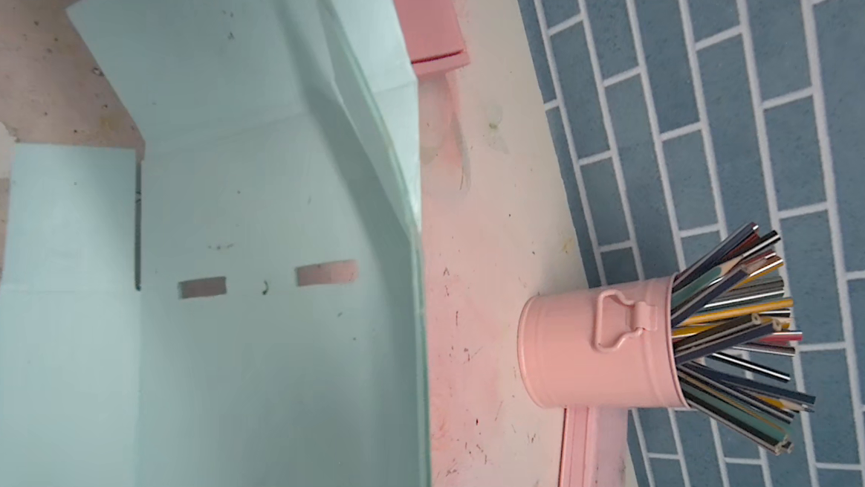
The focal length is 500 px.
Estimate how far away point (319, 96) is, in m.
0.132
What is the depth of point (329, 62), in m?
0.129
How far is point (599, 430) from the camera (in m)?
0.449
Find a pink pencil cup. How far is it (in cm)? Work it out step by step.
Pixel: (594, 337)
Edges: (519, 359), (670, 342)
Span in the image = sqrt((670 - 519)^2 + (359 - 342)^2) = 152 px
Real span: about 11.1 cm
Distance from the camera = focal length * real span / span in the image = 500 * 11.1 / 152 = 36.5 cm
